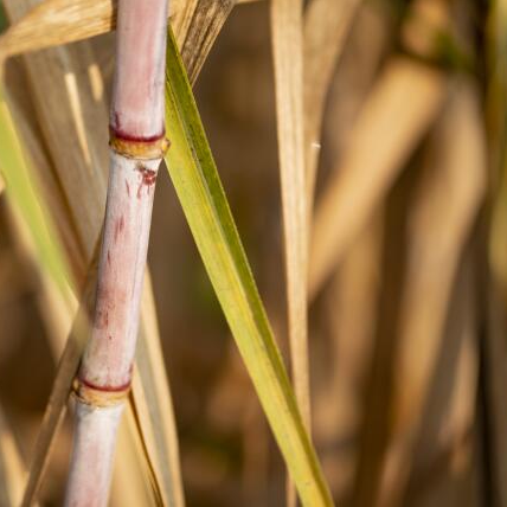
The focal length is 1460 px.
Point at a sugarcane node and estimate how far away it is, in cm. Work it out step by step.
Location: (139, 146)
Edge pixels: (110, 142), (167, 149)
Size in pixels = √((167 − 110)² + (149 − 142)²) = 57 px
Real size ≈ 2.8 cm
Distance from the camera = focal length × real size ÷ size in pixels = 1460 × 2.8 ÷ 57 = 71.7 cm
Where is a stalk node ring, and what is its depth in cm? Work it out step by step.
Location: (100, 395)
Edge pixels: (72, 390), (128, 397)
Size in pixels = √((128 − 72)² + (397 − 390)²) = 56 px
Real size ≈ 3.0 cm
Distance from the camera = focal length × real size ÷ size in pixels = 1460 × 3.0 ÷ 56 = 78.2 cm
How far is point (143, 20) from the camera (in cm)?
68.0
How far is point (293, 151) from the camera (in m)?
0.91
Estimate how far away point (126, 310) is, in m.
0.74
